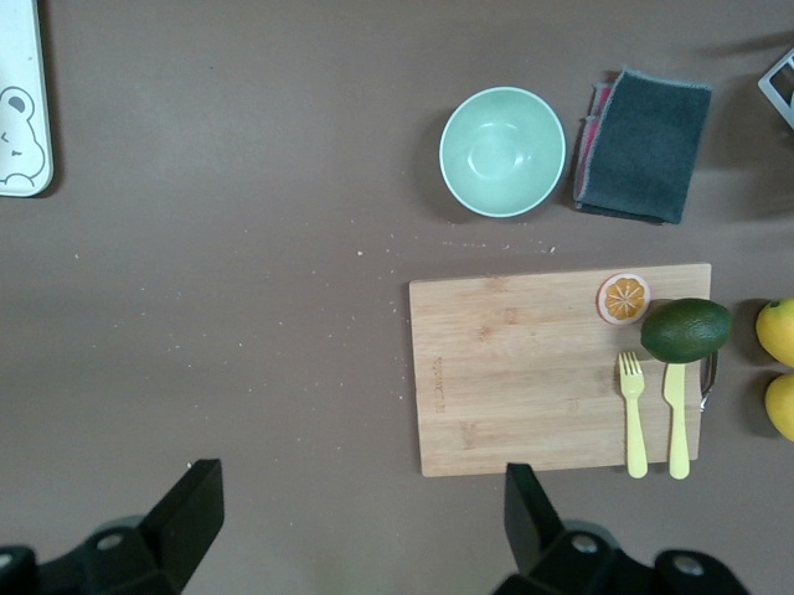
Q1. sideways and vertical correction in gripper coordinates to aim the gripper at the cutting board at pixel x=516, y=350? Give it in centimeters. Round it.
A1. Shift 15 cm right and 4 cm down.

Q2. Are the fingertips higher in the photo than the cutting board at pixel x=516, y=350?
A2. No.

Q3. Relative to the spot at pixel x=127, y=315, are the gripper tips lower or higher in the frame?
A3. In the frame, the gripper tips appear lower than the spot at pixel x=127, y=315.

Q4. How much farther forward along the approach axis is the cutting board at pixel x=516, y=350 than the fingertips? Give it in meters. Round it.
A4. About 0.37 m, forward only.

